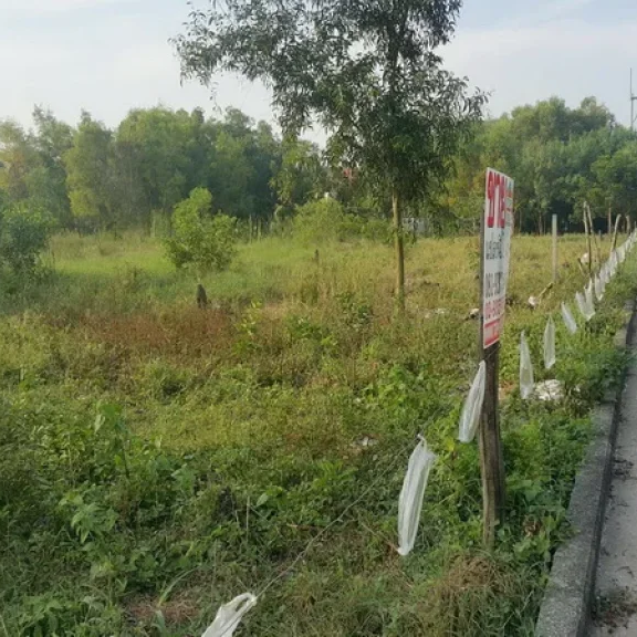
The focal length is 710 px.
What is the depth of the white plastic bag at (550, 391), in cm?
577.3
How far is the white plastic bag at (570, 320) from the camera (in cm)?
732.0
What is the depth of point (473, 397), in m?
3.08
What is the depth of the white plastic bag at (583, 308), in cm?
871.1
